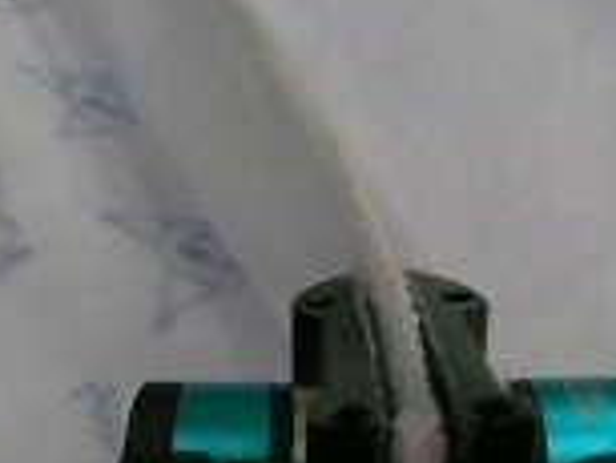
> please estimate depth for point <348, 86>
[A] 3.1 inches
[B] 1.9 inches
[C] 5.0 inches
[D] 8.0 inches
[D]
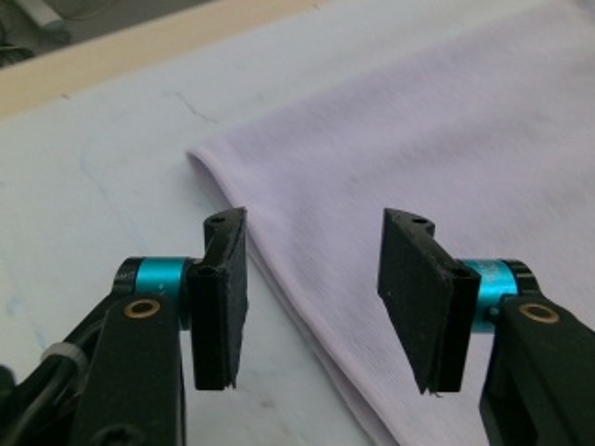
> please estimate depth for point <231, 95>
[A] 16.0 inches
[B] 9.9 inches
[B]
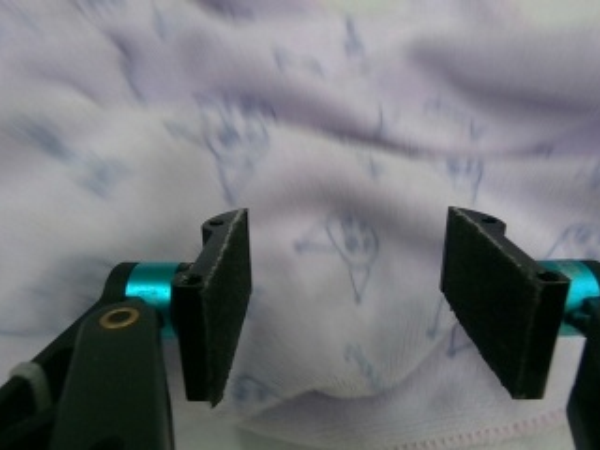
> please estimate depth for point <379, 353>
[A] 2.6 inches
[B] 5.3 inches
[B]
